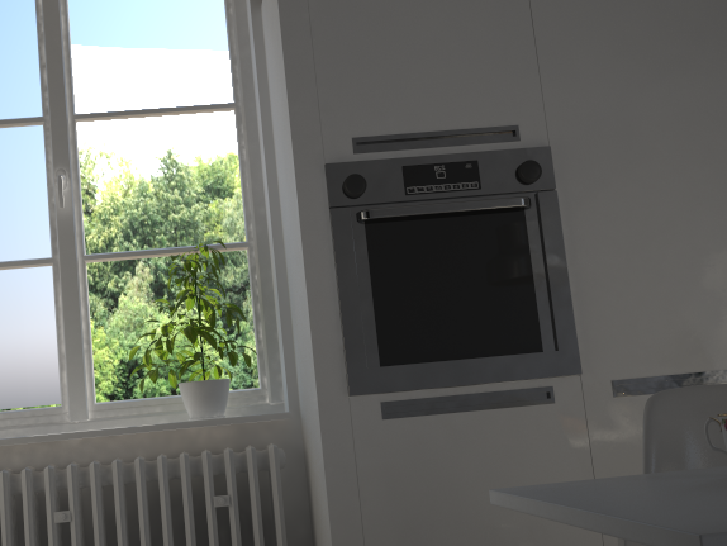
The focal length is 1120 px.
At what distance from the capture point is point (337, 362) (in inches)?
114

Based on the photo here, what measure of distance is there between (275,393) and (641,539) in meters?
2.29

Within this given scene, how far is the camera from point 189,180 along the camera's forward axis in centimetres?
1234

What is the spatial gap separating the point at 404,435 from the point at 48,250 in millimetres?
1356

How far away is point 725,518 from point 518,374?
1674mm

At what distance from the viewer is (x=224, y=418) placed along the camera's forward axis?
3.25 m

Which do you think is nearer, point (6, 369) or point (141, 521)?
point (141, 521)

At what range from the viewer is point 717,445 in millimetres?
2285

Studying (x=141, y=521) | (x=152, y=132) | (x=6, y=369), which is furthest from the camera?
(x=152, y=132)

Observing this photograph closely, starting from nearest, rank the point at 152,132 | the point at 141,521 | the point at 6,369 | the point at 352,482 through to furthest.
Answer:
the point at 352,482 < the point at 141,521 < the point at 6,369 < the point at 152,132

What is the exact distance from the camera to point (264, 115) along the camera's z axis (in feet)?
11.4

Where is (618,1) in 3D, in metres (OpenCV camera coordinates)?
(0.70, -0.75, 3.15)

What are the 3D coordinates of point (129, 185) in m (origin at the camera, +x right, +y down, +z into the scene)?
(-2.54, -0.95, 12.03)

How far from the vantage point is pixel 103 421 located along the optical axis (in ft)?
11.3

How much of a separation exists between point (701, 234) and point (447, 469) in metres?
0.93

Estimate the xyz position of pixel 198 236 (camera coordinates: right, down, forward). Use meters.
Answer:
(-1.82, -0.41, 12.28)

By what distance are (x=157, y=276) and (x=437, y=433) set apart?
371 inches

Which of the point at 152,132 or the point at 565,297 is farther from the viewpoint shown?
the point at 152,132

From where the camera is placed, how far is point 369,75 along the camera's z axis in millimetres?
3013

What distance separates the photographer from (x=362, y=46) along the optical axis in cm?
302

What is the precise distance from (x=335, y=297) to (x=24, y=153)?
128cm

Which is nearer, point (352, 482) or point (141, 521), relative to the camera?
point (352, 482)

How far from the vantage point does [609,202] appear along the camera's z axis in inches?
120
